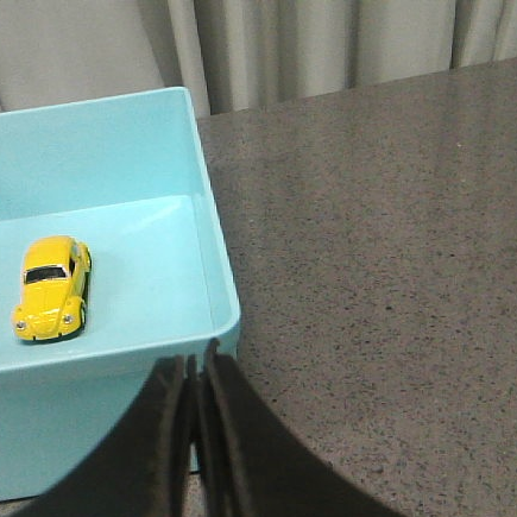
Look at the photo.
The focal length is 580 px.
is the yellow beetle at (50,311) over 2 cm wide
Yes
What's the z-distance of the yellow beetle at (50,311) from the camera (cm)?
39.0 cm from the camera.
